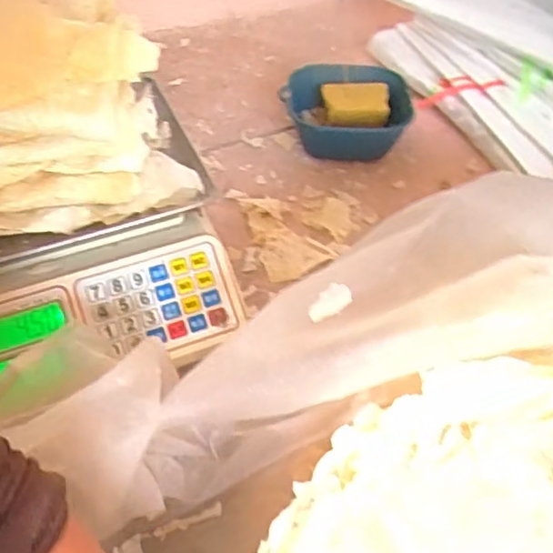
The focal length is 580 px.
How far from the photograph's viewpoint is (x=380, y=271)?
40.9 cm

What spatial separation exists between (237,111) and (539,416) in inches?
21.33

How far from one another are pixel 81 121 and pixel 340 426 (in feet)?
0.97

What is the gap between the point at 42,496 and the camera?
9.17 inches

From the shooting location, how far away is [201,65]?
2.809 ft

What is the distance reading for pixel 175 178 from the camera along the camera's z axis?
51.0 centimetres

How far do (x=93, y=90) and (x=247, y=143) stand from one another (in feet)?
1.03

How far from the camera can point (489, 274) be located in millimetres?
368

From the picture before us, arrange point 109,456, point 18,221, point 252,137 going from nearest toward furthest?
point 109,456 → point 18,221 → point 252,137

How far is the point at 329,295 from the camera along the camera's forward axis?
40.2 cm

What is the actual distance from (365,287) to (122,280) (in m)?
0.21

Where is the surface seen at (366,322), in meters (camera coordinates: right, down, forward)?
(0.059, 0.030, 0.379)

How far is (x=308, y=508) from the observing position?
38.4 centimetres

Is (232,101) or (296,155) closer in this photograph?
(296,155)

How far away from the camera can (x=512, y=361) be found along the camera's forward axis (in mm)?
400

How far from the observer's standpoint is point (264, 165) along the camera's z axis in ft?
2.30

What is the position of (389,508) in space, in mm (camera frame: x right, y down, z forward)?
(76, 155, 388)

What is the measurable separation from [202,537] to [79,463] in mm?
121

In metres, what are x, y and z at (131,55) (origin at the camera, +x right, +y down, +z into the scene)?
(-0.102, -0.155, 0.407)

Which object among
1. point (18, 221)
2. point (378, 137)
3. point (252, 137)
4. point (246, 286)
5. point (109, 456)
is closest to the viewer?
point (109, 456)

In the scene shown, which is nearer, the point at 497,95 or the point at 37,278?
the point at 37,278

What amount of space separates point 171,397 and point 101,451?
2.14 inches

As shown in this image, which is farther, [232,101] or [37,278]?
[232,101]
